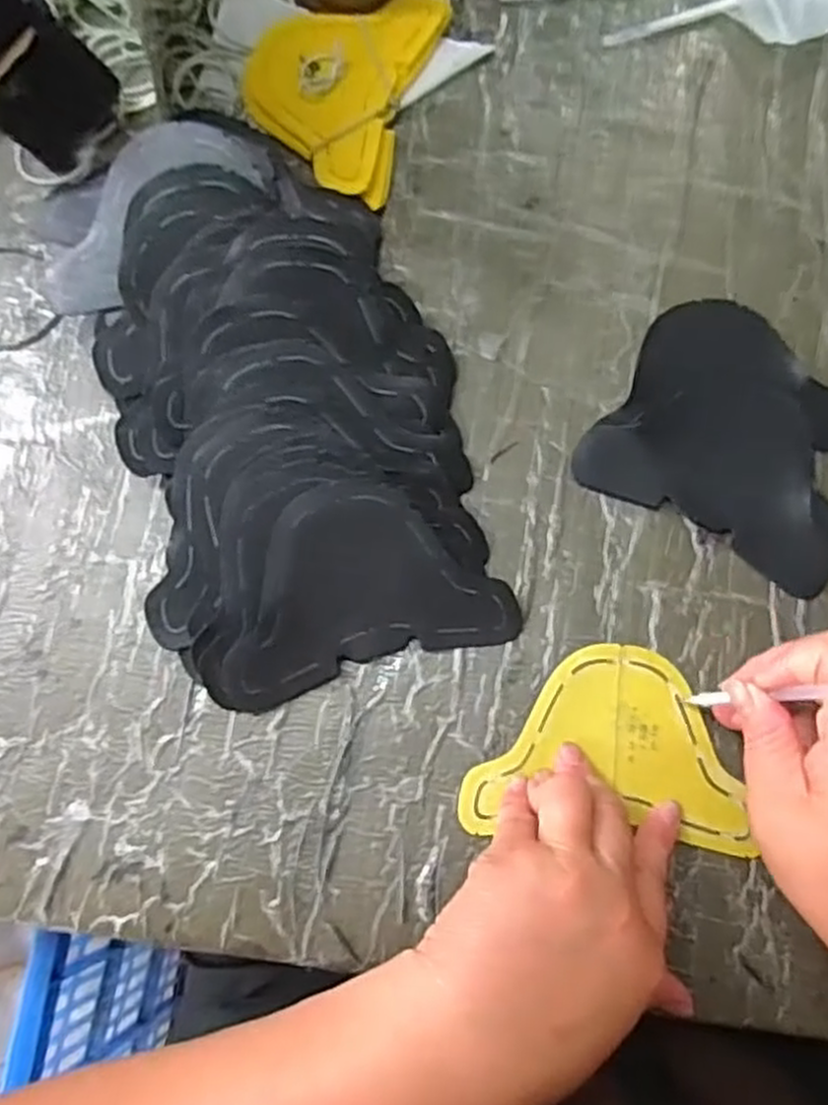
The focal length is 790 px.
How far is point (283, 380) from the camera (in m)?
0.352
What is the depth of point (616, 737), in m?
0.359
